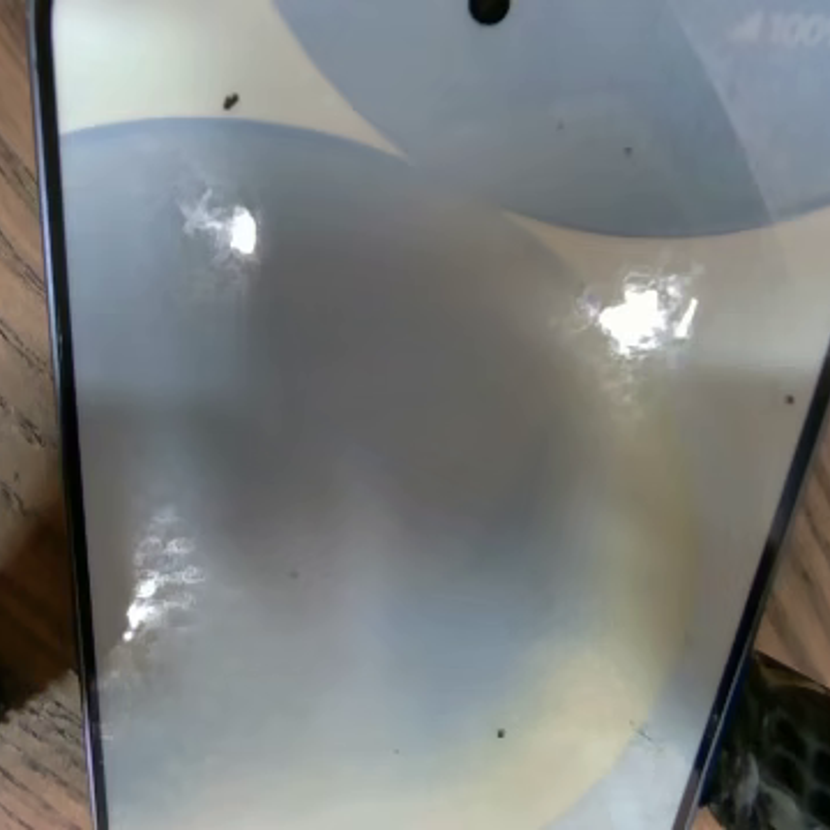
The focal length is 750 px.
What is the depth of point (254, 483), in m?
0.085
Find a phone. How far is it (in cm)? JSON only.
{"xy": [469, 238], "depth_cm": 7.5}
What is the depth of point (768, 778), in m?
0.083
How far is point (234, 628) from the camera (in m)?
0.092
